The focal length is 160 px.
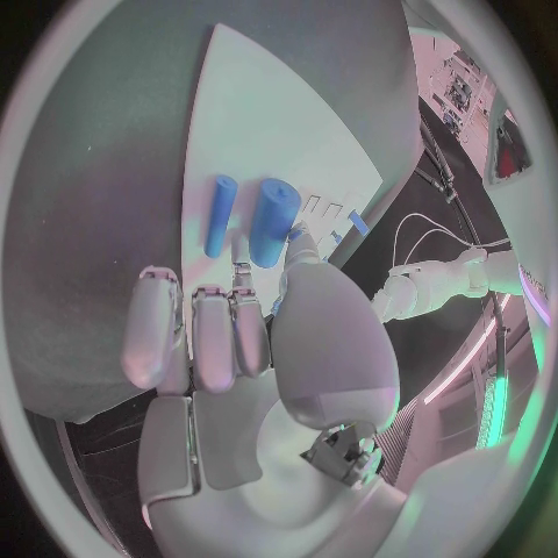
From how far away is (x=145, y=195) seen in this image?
67 millimetres

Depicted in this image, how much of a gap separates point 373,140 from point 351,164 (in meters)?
0.050

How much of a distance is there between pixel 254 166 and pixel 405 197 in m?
0.755

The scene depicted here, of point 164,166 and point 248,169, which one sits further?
point 248,169

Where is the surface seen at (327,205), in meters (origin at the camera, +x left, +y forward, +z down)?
(-0.062, 0.167, -0.068)

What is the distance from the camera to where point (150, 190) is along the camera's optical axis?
6.7cm

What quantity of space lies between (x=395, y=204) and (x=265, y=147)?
2.432ft

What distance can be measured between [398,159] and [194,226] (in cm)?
41.8

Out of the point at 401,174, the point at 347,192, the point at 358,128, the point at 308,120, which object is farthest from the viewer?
the point at 401,174

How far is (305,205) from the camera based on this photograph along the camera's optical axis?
0.156 m

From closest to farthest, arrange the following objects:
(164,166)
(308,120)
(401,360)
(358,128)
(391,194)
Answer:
(164,166), (308,120), (358,128), (391,194), (401,360)

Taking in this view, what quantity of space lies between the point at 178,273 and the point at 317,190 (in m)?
0.159

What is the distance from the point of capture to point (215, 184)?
91mm

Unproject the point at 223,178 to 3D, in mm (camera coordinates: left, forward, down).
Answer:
(30, 86, -49)

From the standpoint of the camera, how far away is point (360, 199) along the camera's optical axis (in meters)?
0.262

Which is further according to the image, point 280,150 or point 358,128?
point 358,128

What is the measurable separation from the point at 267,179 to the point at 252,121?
38 millimetres

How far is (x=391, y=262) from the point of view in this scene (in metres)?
0.612

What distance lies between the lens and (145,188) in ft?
0.213

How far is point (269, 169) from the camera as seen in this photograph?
10.7 cm

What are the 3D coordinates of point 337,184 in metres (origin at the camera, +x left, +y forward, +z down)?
(-0.082, 0.176, -0.096)

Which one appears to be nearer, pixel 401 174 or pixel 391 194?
pixel 401 174

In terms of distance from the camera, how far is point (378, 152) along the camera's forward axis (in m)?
0.180
